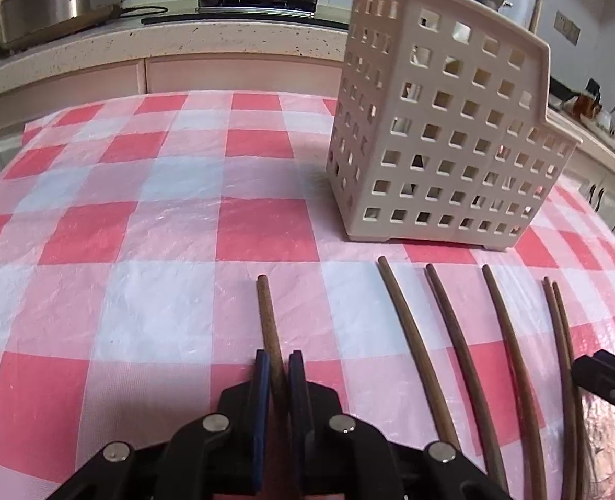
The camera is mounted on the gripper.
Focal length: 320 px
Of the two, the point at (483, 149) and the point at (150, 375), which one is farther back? point at (483, 149)
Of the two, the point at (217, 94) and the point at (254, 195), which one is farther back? point at (217, 94)
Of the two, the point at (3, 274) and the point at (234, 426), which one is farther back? point at (3, 274)
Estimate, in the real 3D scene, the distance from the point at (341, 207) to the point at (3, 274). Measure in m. 0.218
